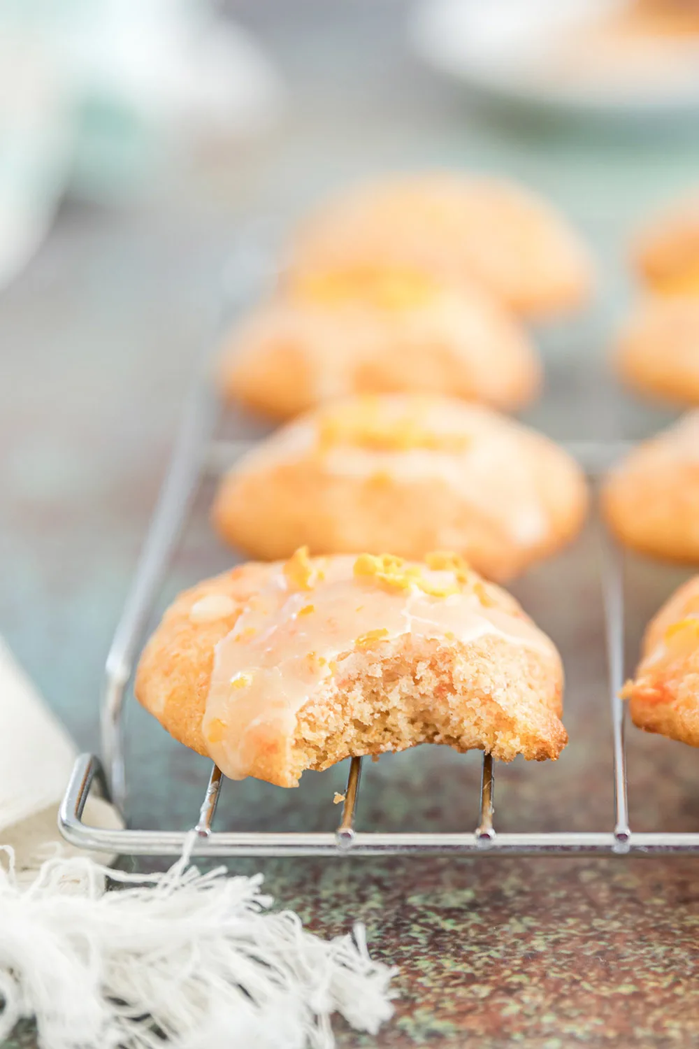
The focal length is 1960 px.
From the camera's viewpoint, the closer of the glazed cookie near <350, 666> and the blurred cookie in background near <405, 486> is the glazed cookie.
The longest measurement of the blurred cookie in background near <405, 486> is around 6.9 cm.
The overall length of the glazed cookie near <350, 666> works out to 6.7 cm.
